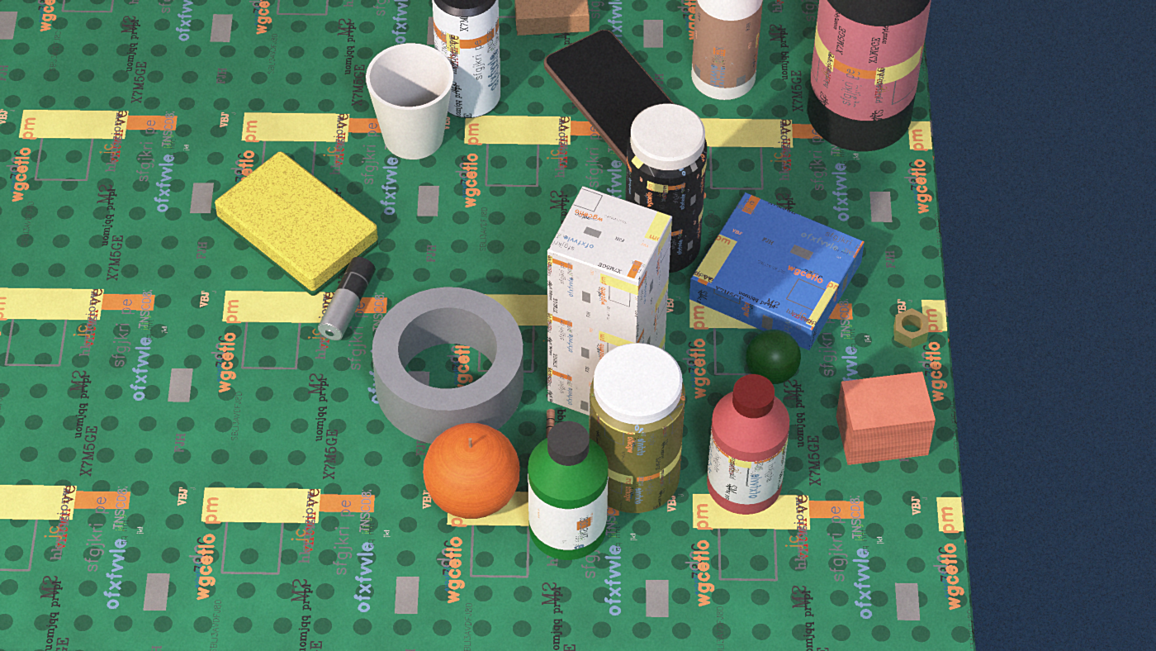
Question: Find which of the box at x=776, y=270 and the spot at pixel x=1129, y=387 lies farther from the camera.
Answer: spot at pixel x=1129, y=387

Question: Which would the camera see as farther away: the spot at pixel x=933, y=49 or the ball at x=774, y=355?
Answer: spot at pixel x=933, y=49

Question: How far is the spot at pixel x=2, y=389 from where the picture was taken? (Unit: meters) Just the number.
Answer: 2.14

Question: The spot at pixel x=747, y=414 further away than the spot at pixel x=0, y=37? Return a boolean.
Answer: False

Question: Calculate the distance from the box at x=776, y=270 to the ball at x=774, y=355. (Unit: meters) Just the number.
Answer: 0.09

